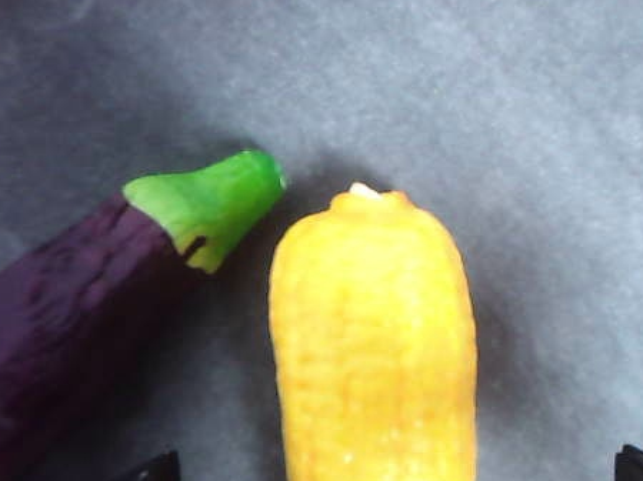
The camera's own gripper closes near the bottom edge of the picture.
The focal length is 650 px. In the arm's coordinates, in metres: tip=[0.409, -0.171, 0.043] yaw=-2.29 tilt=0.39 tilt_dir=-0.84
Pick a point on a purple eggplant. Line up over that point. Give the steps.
Purple eggplant: pixel (60, 326)
Going straight down, the gripper lands at: (399, 470)
Error right in the picture ≈ -0.067 m
Error up in the picture ≈ 0.030 m
Picture right, in the arm's axes = (cos(yaw), sin(yaw)) = (cos(-2.29), sin(-2.29)) = (-0.659, -0.752)
Picture up, in the arm's axes = (-sin(yaw), cos(yaw)) = (0.752, -0.659)
Move = error right × picture right + error up × picture up = -0.067 × (-0.659, -0.752) + 0.030 × (0.752, -0.659) = (0.067, 0.031) m
Goal = tip + move = (0.409, -0.171) + (0.067, 0.031) = (0.476, -0.140) m
Length of the move = √(0.067² + 0.031²) = 0.074 m
Already lined up (within 0.02 m)? 0.074 ≥ 0.02, so no
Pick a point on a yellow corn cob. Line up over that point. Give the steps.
Yellow corn cob: pixel (377, 438)
Going straight down, the gripper lands at: (399, 470)
Error right in the picture ≈ -0.004 m
Error up in the picture ≈ 0.007 m
Picture right, in the arm's axes = (cos(yaw), sin(yaw)) = (cos(-2.29), sin(-2.29)) = (-0.659, -0.752)
Picture up, in the arm's axes = (-sin(yaw), cos(yaw)) = (0.752, -0.659)
Move = error right × picture right + error up × picture up = -0.004 × (-0.659, -0.752) + 0.007 × (0.752, -0.659) = (0.008, -0.002) m
Goal = tip + move = (0.409, -0.171) + (0.008, -0.002) = (0.417, -0.173) m
Length of the move = √(0.008² + (-0.002)²) = 0.008 m
Already lined up (within 0.02 m)? 0.008 < 0.02, so yes
